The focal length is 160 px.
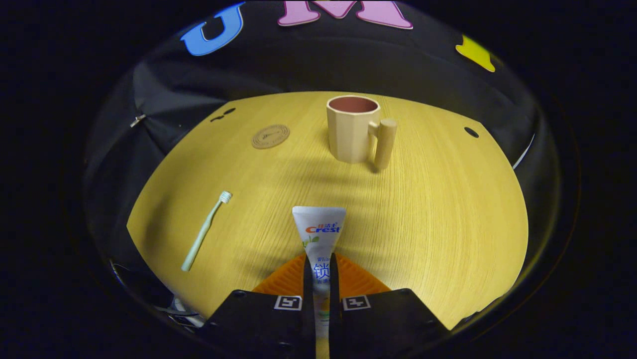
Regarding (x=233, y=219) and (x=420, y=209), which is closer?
(x=420, y=209)

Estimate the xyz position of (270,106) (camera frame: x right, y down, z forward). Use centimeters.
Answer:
(-15.9, -28.5, 44.9)

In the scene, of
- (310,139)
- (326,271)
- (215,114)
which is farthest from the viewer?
(215,114)

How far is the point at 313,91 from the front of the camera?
1.599 ft

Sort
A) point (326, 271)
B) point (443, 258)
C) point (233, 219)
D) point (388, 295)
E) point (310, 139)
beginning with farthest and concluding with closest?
point (310, 139) → point (233, 219) → point (443, 258) → point (326, 271) → point (388, 295)

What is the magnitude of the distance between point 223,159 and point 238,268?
0.858 feet

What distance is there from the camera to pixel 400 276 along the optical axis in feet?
0.45

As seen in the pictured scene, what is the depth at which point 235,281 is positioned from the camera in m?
0.15

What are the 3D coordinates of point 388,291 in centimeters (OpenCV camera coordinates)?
(4.1, 7.2, 6.7)

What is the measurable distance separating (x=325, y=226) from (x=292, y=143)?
8.59 inches

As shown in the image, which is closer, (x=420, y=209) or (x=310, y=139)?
(x=420, y=209)

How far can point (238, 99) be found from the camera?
579 mm

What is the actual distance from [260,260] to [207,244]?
0.10 meters

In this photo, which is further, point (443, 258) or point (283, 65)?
point (283, 65)

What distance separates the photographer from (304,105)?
416mm

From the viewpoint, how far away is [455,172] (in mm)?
211

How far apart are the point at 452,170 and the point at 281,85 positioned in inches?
23.88

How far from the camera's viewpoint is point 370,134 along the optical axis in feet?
0.67

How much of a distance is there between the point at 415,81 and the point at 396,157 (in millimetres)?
344

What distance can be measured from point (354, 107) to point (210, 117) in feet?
2.10

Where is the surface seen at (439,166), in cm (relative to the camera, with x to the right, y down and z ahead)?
(21.5, -3.5, 22.5)

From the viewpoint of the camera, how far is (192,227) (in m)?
0.21

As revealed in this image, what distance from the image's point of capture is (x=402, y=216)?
0.18m
